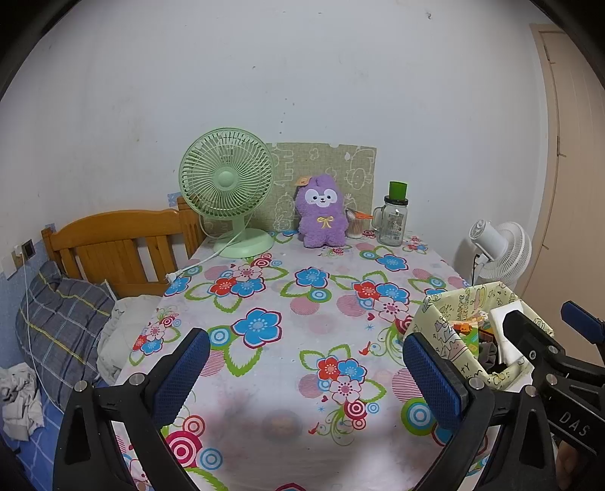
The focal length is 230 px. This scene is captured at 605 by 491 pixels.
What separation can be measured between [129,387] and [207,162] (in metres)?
0.485

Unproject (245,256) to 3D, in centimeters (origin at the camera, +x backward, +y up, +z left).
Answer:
(-59.5, 1.9, 15.5)

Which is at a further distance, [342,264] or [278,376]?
[342,264]

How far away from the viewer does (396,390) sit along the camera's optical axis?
26.2 cm

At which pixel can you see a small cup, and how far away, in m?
(356, 225), 0.692 m

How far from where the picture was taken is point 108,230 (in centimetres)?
64.2

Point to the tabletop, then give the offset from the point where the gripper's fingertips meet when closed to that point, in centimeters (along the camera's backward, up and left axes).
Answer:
[287,302], offset (-30.3, -3.8, 3.2)

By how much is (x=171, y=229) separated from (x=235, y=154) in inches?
15.64

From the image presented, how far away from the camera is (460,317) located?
12.20 inches

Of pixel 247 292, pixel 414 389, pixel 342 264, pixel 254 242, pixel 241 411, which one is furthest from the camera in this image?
pixel 254 242

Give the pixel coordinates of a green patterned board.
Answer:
(329, 166)

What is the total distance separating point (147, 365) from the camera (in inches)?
10.81

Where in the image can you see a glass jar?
[393,219]

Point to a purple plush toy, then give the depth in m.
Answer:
(322,213), 0.627 m

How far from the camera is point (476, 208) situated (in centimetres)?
77.6

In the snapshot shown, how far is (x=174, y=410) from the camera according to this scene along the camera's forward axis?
67mm

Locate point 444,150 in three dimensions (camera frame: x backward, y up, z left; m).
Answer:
(-0.664, 0.414, -0.506)

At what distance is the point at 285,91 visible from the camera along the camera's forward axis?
0.555 metres

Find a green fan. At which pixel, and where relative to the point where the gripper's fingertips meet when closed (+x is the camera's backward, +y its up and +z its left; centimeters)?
(227,185), offset (-33.0, 20.3, 16.6)

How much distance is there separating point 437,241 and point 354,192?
41.6cm

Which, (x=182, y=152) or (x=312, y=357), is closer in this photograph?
(x=312, y=357)

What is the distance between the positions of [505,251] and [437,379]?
0.919 meters

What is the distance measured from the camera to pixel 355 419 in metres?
0.230
